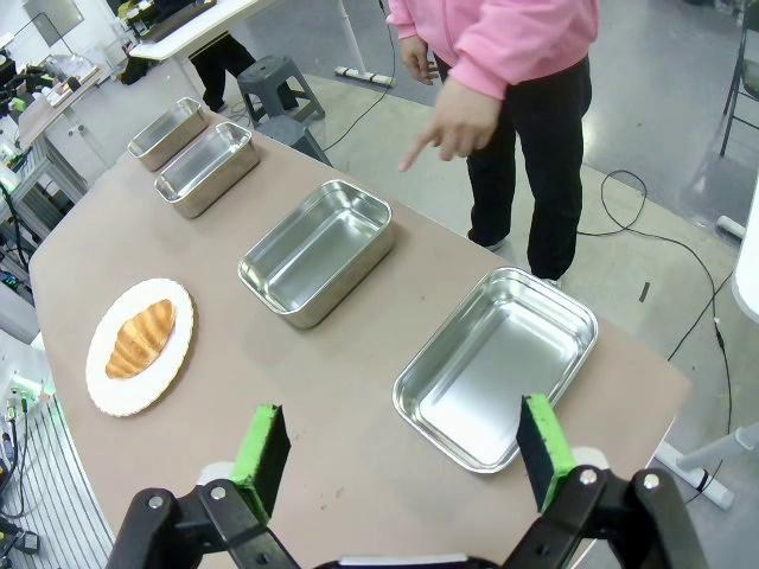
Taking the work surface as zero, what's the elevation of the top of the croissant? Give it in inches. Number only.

1.7

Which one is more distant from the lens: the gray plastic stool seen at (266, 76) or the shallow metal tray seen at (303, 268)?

gray plastic stool

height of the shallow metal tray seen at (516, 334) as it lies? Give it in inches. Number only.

1.8

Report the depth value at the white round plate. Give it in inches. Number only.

19.9

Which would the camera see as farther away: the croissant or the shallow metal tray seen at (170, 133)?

shallow metal tray

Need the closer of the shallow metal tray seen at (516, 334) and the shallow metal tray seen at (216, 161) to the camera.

shallow metal tray seen at (516, 334)

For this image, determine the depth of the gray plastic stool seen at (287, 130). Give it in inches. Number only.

61.1

